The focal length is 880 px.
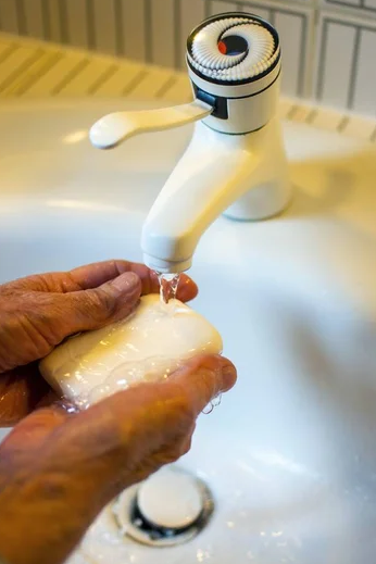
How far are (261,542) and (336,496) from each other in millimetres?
60

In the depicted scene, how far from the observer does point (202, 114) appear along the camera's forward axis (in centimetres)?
51

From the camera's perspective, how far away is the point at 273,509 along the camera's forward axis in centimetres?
62

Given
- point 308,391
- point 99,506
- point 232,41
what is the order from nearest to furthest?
1. point 99,506
2. point 232,41
3. point 308,391

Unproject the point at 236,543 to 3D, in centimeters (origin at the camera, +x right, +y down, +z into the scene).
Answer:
(3, 18, 61)

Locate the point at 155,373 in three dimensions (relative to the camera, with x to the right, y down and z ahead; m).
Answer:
(-0.02, 0.05, 0.51)

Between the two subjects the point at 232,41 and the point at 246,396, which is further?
the point at 246,396

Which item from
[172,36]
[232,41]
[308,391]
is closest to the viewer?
[232,41]

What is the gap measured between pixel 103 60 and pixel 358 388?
0.39m

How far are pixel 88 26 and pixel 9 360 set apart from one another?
0.38m

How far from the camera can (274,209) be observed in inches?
23.3

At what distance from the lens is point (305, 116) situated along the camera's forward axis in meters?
0.72

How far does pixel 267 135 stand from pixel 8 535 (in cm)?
28

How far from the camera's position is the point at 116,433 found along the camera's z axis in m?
0.43

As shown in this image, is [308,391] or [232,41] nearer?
[232,41]

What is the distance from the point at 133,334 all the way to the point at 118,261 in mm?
63

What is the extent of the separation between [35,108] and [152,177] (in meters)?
0.12

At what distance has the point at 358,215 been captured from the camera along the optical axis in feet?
1.95

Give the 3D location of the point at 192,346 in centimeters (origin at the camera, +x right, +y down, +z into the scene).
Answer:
(0, 4, 51)

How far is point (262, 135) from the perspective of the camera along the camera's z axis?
535mm

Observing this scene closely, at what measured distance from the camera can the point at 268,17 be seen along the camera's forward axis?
2.30ft

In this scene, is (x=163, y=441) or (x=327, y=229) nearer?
(x=163, y=441)

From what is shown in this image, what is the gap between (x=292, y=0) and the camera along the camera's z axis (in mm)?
680
